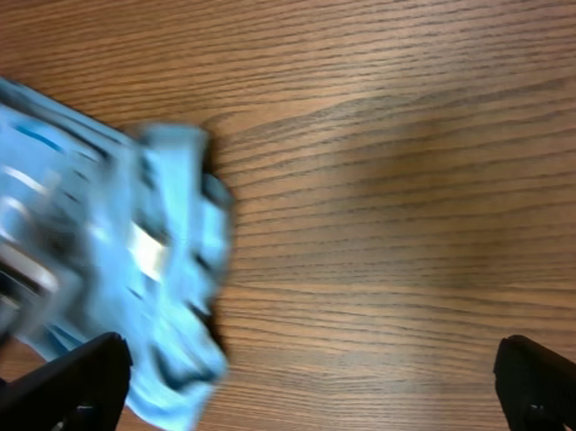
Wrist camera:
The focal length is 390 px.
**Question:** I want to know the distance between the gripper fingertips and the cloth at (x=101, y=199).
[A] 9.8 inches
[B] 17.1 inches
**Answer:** [A]

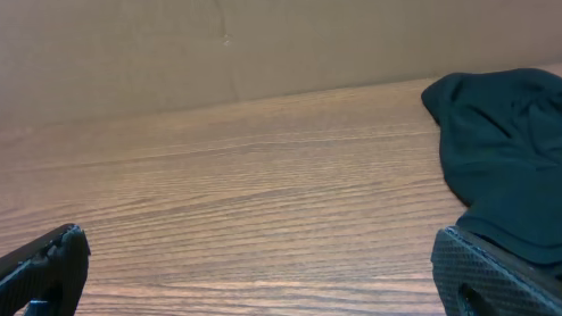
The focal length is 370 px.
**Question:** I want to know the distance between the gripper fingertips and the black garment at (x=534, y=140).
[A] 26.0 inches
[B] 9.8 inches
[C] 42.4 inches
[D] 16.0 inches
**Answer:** [D]

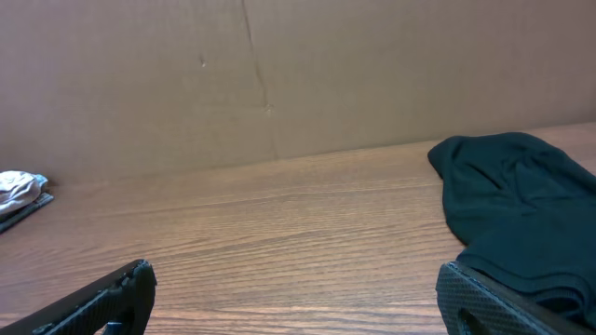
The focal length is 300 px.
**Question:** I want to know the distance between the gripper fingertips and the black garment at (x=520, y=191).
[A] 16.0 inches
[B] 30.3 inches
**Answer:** [A]

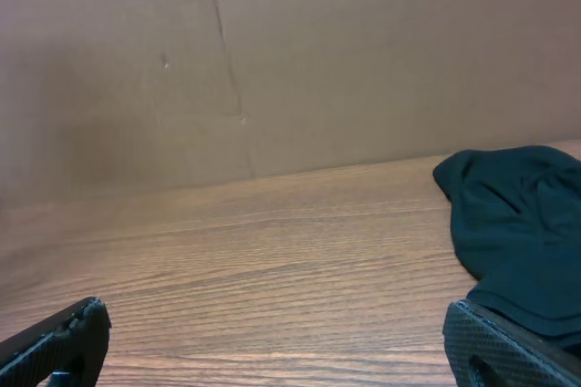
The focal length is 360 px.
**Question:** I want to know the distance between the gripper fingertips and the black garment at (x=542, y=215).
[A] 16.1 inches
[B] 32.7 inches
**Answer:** [A]

